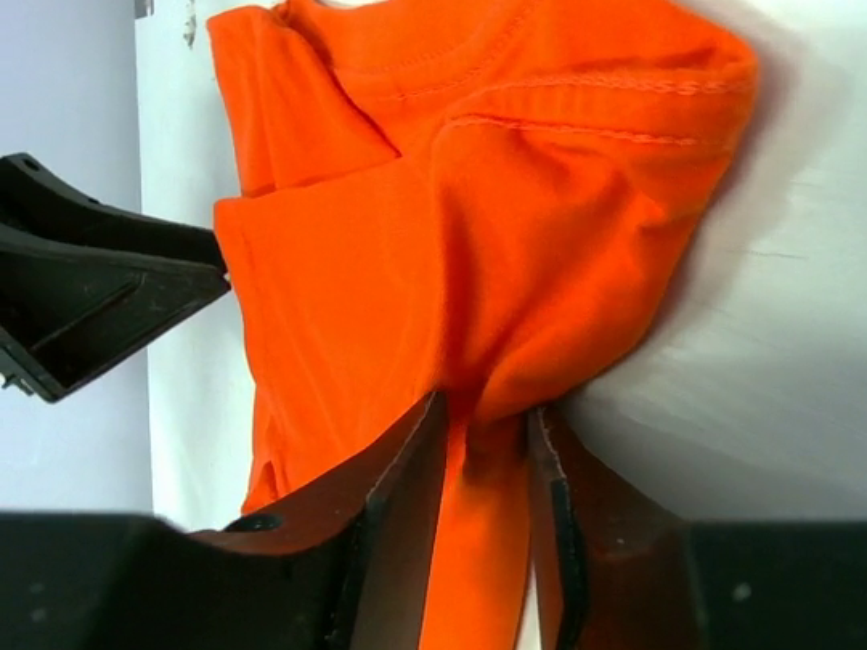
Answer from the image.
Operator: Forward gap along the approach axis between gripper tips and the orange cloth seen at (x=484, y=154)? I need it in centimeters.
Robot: The along-axis distance from the fingertips to the orange cloth seen at (x=484, y=154) works out to 3.0 cm.
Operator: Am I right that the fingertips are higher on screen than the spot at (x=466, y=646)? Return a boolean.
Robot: True.
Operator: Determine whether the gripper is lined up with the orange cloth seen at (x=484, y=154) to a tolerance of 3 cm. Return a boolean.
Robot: false
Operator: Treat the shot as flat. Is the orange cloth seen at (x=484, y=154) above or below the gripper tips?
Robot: The orange cloth seen at (x=484, y=154) appears above the gripper tips in the shot.
